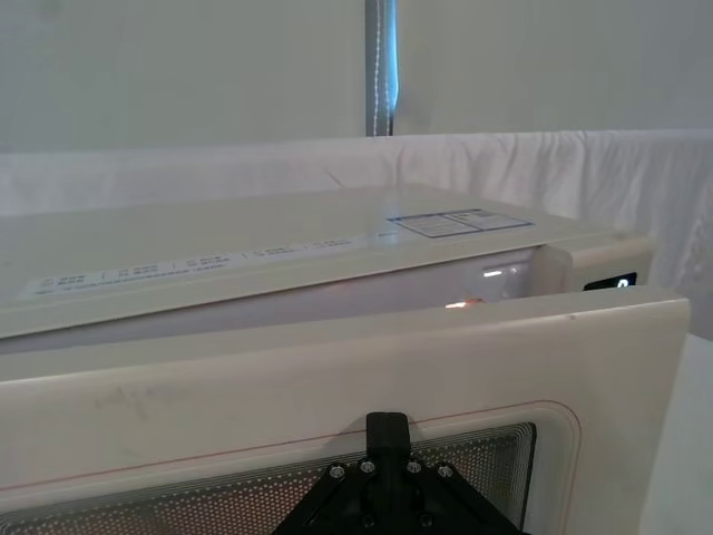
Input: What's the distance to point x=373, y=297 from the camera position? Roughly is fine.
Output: From the lens, point x=373, y=297 is about 0.23 m away.
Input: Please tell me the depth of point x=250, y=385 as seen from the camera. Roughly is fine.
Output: In camera coordinates, point x=250, y=385 has a depth of 0.16 m.
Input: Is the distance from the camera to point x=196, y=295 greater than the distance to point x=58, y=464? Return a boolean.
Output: True
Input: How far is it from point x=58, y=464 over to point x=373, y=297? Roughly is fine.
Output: Point x=58, y=464 and point x=373, y=297 sit about 0.15 m from each other.
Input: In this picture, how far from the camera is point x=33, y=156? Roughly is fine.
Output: The distance from the camera to point x=33, y=156 is 0.44 m.
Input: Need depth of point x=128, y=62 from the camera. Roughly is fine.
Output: Relative to the camera, point x=128, y=62 sits at a depth of 0.65 m.
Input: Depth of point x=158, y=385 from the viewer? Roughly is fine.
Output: Seen from the camera, point x=158, y=385 lies at a depth of 0.15 m.
